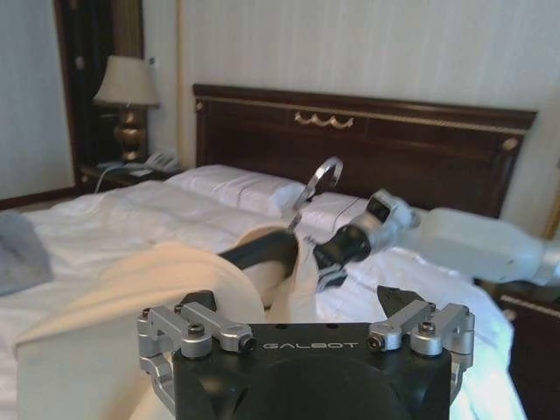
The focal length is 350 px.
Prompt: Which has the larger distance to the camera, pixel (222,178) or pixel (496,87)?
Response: pixel (222,178)

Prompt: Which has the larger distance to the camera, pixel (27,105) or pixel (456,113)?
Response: pixel (27,105)

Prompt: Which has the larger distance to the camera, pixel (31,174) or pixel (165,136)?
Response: pixel (31,174)

